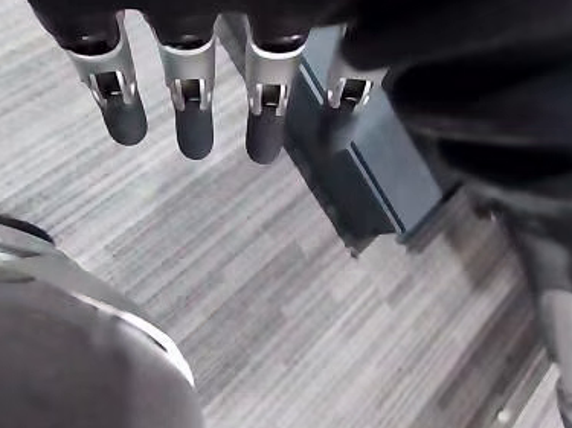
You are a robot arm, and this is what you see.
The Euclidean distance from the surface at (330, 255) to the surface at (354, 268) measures 5.6 cm.
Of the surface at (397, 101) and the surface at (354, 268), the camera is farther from the surface at (354, 268).
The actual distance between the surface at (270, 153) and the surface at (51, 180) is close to 50.8 cm.
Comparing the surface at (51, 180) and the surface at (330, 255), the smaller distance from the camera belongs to the surface at (51, 180).
